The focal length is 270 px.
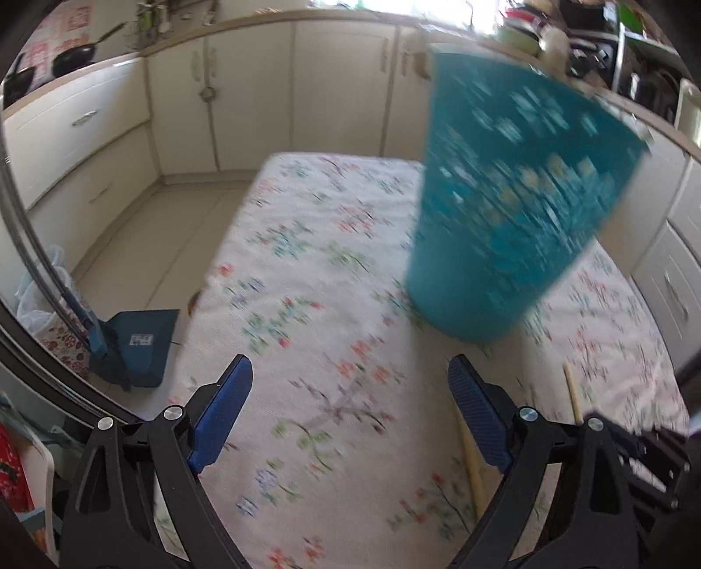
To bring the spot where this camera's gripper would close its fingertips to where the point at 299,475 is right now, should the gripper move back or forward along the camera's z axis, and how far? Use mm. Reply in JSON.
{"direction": "back", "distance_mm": 28}

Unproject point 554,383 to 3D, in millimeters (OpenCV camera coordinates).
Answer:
(146, 71, 141)

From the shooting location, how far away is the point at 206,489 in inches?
3.43

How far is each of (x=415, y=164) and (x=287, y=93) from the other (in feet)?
2.60

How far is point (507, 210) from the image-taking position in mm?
93

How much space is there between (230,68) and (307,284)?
3.536 feet

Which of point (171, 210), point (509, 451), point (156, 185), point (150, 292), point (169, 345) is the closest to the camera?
point (509, 451)

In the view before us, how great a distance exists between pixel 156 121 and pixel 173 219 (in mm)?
520

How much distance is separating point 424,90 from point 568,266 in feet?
3.21

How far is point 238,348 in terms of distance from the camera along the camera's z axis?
0.480 feet

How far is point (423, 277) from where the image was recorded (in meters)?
0.16

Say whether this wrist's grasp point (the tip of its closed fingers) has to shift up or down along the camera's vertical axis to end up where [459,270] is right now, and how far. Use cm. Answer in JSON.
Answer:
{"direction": "up", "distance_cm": 4.2}

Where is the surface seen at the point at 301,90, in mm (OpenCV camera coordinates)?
(-179, -727, 808)

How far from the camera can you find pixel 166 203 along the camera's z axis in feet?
3.31

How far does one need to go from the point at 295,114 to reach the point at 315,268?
37.97 inches

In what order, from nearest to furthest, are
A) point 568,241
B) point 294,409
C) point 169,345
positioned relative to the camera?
point 568,241, point 294,409, point 169,345

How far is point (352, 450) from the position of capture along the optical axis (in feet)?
0.38

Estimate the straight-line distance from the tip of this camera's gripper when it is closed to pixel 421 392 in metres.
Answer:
0.05

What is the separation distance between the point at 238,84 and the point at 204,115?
21.1 centimetres

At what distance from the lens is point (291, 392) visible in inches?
5.24

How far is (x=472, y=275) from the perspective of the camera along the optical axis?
128 mm

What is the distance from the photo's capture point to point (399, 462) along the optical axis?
4.36 inches

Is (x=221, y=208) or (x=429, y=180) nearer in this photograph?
(x=429, y=180)

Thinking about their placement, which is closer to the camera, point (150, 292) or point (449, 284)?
point (449, 284)

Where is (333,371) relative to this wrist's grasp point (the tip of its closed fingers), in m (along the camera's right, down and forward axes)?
(-0.008, 0.014, 0.014)

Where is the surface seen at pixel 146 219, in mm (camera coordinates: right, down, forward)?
(-904, -289, 926)

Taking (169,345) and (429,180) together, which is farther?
(169,345)
